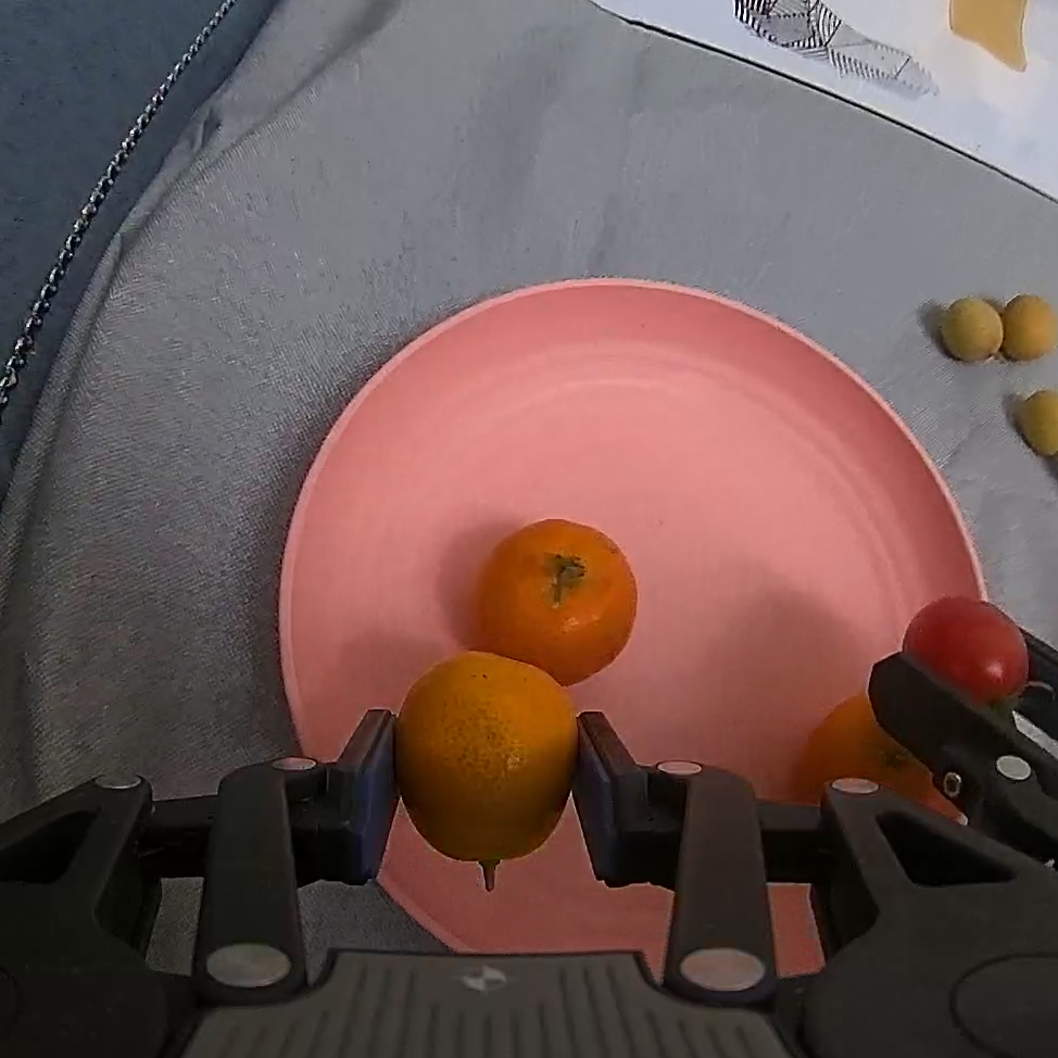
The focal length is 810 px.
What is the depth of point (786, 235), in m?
0.287
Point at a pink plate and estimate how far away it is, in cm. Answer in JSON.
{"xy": [773, 507], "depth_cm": 23.0}
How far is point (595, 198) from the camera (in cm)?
27.3
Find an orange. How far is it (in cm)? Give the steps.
Pixel: (556, 595)
Edge pixels: (485, 565), (631, 630)
Size in the image = sqrt((631 - 485)^2 + (630 - 565)^2) = 160 px
Real size: about 3.8 cm
Distance = focal length * real size / size in the image = 810 * 3.8 / 160 = 19.2 cm
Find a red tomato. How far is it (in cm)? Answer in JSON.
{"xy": [960, 640], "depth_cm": 15.6}
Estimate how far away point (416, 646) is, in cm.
19.5
